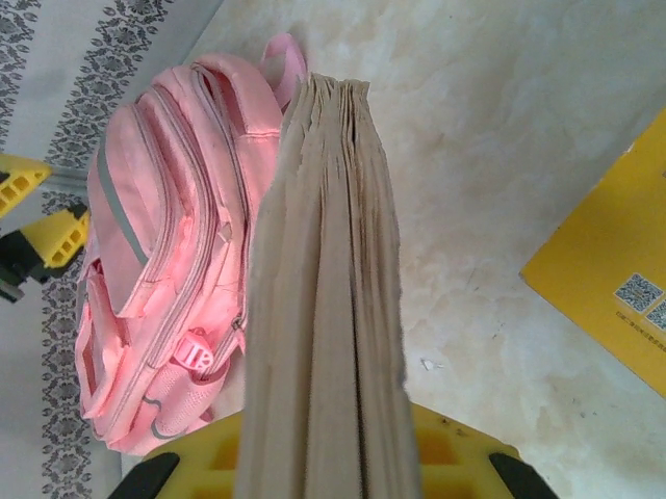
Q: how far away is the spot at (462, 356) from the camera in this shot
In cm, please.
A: Maybe 26.2 cm.
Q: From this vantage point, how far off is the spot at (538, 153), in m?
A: Its depth is about 0.236 m.
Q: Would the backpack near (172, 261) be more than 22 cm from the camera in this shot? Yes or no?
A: yes
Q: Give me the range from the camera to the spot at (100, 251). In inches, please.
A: 17.5 in from the camera.
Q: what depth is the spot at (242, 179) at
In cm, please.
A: Depth: 35.5 cm.
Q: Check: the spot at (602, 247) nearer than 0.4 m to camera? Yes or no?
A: yes
